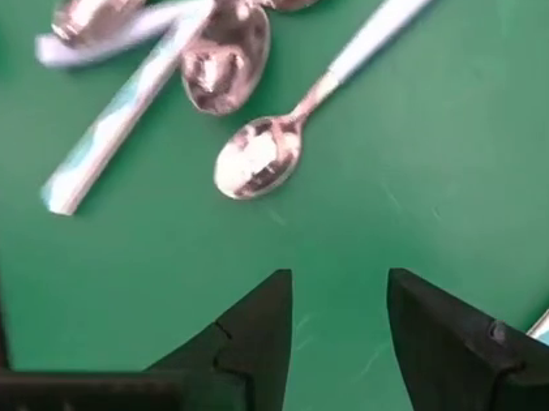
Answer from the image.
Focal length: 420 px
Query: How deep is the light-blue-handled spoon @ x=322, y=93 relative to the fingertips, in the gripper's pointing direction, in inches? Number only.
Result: 3.8
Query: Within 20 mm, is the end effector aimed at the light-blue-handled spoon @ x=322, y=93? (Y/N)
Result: N
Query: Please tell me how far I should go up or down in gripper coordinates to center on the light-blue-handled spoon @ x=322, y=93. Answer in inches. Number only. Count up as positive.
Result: 1.6
